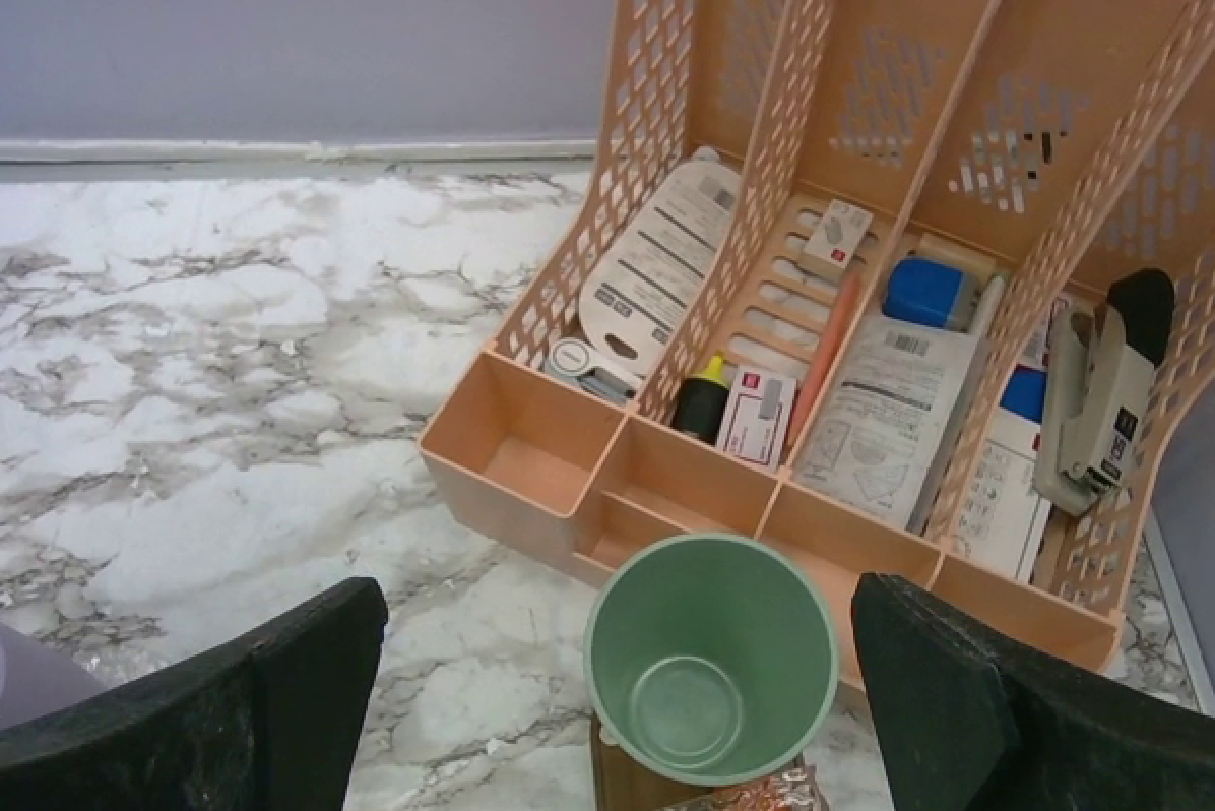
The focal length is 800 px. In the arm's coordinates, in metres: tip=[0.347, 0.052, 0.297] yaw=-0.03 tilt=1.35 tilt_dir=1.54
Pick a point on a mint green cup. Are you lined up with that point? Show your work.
Mint green cup: at (712, 655)
Where the gripper would land if it went straight down: (623, 735)
Error right in the picture ≈ 0.041 m
Error up in the picture ≈ 0.053 m
Picture right, in the arm's axes = (cos(yaw), sin(yaw)) = (cos(-0.03), sin(-0.03)) = (1.000, -0.030)
Picture up, in the arm's axes = (-sin(yaw), cos(yaw)) = (0.030, 1.000)
Move = error right · picture right + error up · picture up = 0.041 · (1.000, -0.030) + 0.053 · (0.030, 1.000) = (0.043, 0.052) m
Goal = tip + move = (0.347, 0.052) + (0.043, 0.052) = (0.390, 0.104) m
Distance to move = √(0.043² + 0.052²) = 0.067 m
Lined up (within 0.02 m)? 0.067 ≥ 0.02, so no
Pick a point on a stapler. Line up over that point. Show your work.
Stapler: at (1104, 354)
Where the gripper would land if it went straight down: (623, 735)
Error right in the picture ≈ 0.266 m
Error up in the picture ≈ 0.213 m
Picture right, in the arm's axes = (cos(yaw), sin(yaw)) = (cos(-0.03), sin(-0.03)) = (1.000, -0.030)
Picture up, in the arm's axes = (-sin(yaw), cos(yaw)) = (0.030, 1.000)
Move = error right · picture right + error up · picture up = 0.266 · (1.000, -0.030) + 0.213 · (0.030, 1.000) = (0.272, 0.205) m
Goal = tip + move = (0.347, 0.052) + (0.272, 0.205) = (0.619, 0.257) m
Distance to move = √(0.272² + 0.205²) = 0.341 m
Lined up before moving (within 0.02 m)? 0.341 ≥ 0.02, so no
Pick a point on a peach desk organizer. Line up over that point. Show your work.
Peach desk organizer: at (1085, 143)
Where the gripper would land if it went straight down: (623, 735)
Error right in the picture ≈ 0.252 m
Error up in the picture ≈ 0.313 m
Picture right, in the arm's axes = (cos(yaw), sin(yaw)) = (cos(-0.03), sin(-0.03)) = (1.000, -0.030)
Picture up, in the arm's axes = (-sin(yaw), cos(yaw)) = (0.030, 1.000)
Move = error right · picture right + error up · picture up = 0.252 · (1.000, -0.030) + 0.313 · (0.030, 1.000) = (0.261, 0.305) m
Goal = tip + move = (0.347, 0.052) + (0.261, 0.305) = (0.608, 0.357) m
Distance to move = √(0.261² + 0.305²) = 0.401 m
Lined up before moving (within 0.02 m)? 0.401 ≥ 0.02, so no
